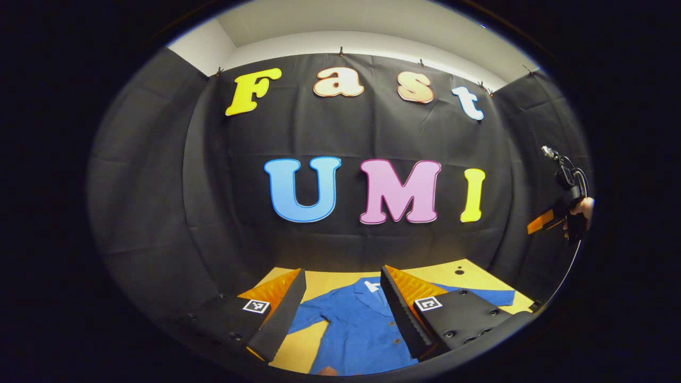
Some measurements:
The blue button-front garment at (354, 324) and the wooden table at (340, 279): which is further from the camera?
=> the wooden table
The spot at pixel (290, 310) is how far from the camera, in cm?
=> 9.1 cm
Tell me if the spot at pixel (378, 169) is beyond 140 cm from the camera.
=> no
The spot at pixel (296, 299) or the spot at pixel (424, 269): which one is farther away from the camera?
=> the spot at pixel (424, 269)
